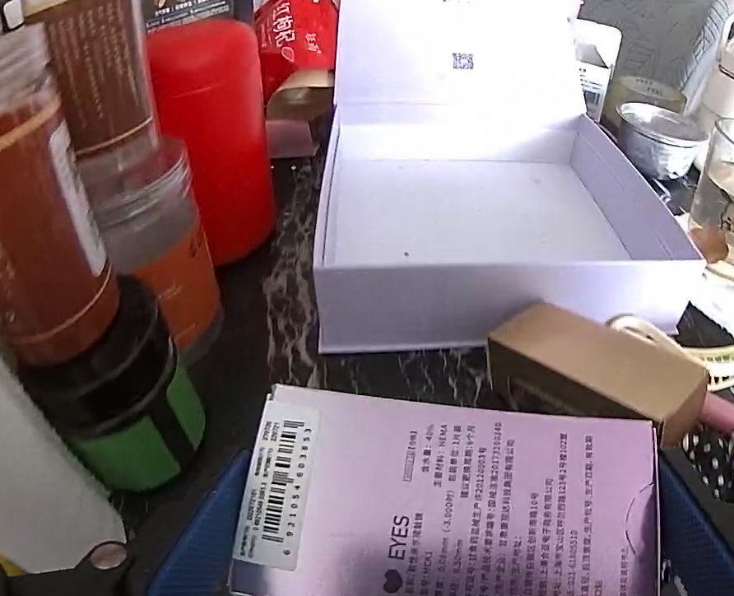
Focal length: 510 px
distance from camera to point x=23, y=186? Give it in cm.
13cm.
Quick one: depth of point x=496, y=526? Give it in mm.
93mm.
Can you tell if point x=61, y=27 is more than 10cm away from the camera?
Yes.
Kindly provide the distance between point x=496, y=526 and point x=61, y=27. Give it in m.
0.24m.
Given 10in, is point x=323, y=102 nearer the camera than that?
No.
